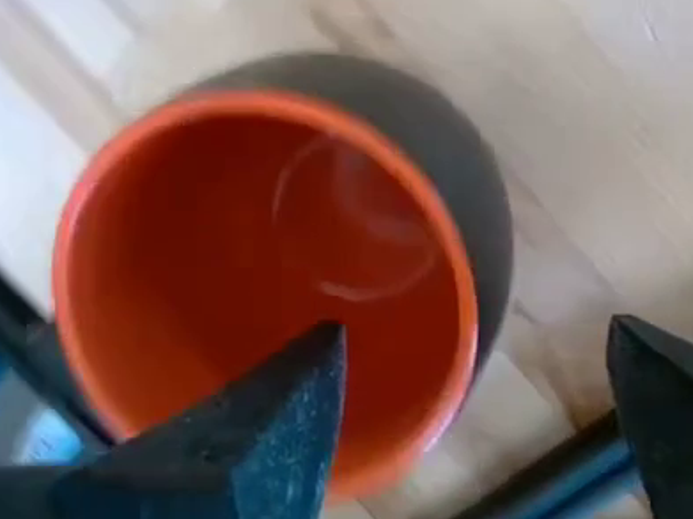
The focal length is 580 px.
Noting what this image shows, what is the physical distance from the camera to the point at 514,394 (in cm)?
22.6

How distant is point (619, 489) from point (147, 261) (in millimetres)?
191

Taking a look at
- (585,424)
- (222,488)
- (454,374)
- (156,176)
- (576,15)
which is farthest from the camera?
(585,424)

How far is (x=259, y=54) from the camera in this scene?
0.213 meters

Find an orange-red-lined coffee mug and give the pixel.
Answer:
(273,264)

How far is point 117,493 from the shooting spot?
42 mm

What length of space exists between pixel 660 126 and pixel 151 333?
0.560 ft

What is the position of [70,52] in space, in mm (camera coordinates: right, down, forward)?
(-103, -79, 231)

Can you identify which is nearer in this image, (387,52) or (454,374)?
(454,374)

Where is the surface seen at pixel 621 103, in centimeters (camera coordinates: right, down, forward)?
(9.4, -5.4, 18.7)

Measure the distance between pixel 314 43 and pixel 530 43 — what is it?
76 mm

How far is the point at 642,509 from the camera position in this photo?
0.225 m

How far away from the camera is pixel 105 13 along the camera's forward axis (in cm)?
22.3

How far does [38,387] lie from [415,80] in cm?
21.5

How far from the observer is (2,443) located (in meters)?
0.293

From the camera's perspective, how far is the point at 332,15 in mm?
203

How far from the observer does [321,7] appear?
0.666 ft

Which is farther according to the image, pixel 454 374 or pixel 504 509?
pixel 504 509
